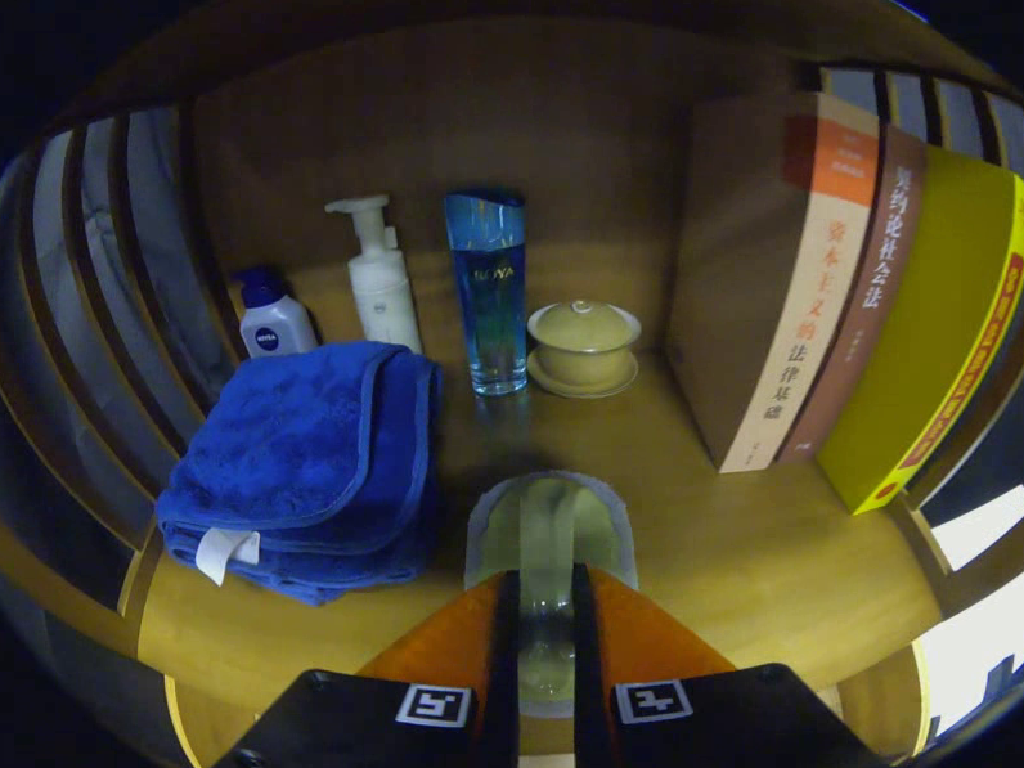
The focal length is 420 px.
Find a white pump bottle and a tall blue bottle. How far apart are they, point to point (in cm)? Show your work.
White pump bottle: pixel (377, 269), depth ≈ 27.9 cm
Tall blue bottle: pixel (480, 211), depth ≈ 23.2 cm
Offset across the image ≈ 8.6 cm
Depth offset = 27.9 - 23.2 = 4.7 cm
Distance = sqrt(offset across the image^2 + depth offset^2) = sqrt(8.6^2 + 4.7^2) = 9.8 cm
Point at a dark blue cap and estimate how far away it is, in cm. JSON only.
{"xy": [263, 286], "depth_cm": 27.2}
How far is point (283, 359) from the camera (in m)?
0.253
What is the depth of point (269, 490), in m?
0.185
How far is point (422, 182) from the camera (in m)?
0.265
